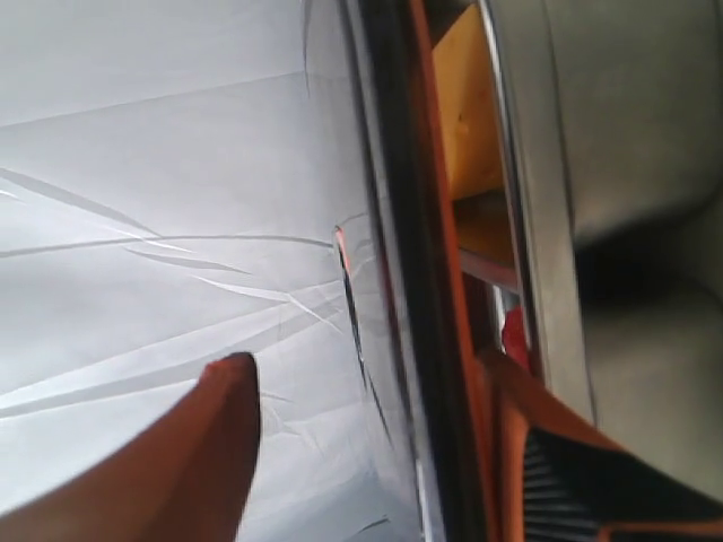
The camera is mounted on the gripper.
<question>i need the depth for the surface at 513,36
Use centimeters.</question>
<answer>Its depth is about 9.8 cm.</answer>
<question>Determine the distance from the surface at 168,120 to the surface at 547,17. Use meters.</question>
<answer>Around 0.561 m, point to point.</answer>
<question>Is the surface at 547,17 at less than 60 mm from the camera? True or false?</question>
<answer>false</answer>
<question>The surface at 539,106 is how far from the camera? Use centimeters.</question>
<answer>10.1 cm from the camera.</answer>
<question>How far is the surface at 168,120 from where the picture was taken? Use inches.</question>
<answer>23.6 in.</answer>
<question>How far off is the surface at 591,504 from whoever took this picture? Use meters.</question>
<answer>It's about 0.065 m away.</answer>
